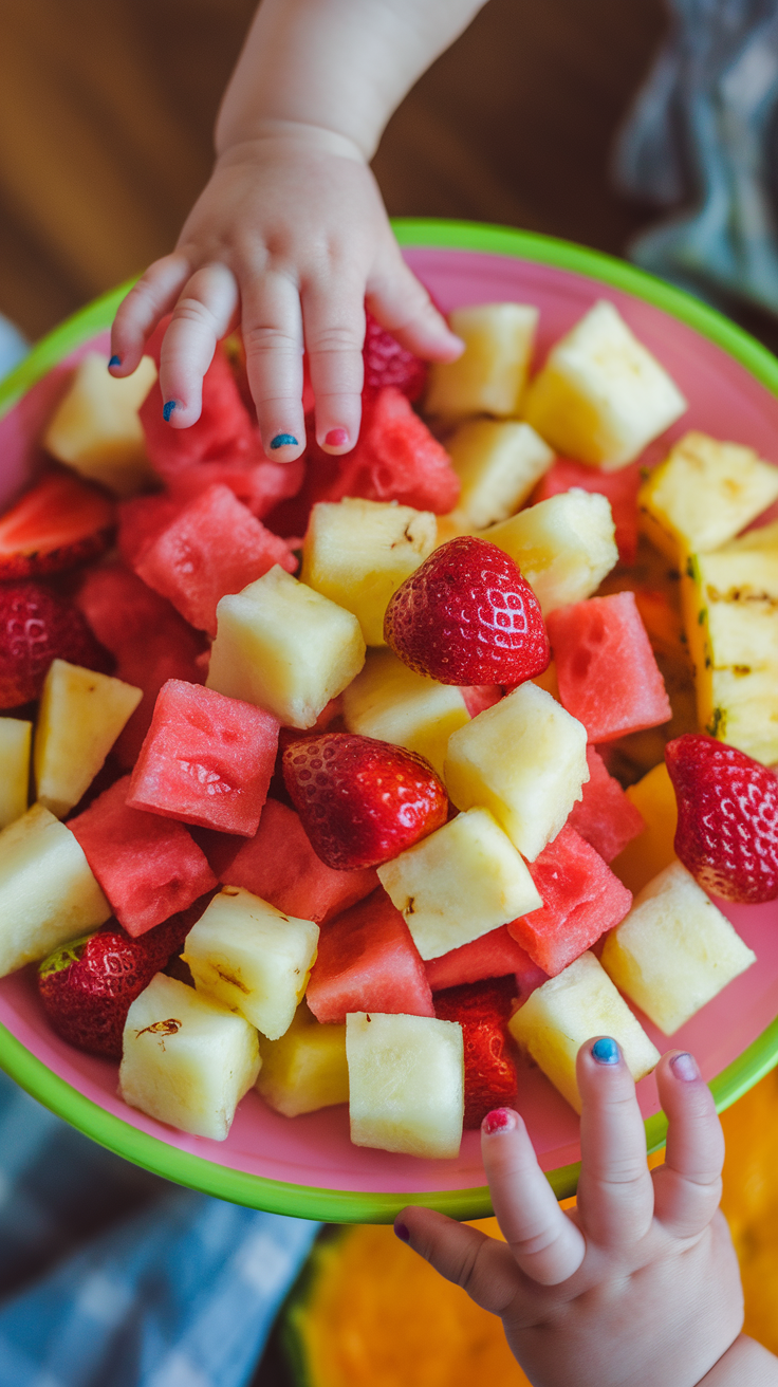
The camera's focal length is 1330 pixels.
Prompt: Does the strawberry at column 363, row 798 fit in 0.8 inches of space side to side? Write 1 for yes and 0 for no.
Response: 0

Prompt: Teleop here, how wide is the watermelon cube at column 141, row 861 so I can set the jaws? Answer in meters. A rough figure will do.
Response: 0.03

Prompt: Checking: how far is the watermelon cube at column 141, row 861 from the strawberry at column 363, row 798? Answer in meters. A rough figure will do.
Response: 0.06

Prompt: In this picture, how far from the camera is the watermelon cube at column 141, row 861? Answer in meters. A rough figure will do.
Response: 0.33

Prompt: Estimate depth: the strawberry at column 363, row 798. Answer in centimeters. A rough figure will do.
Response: 30

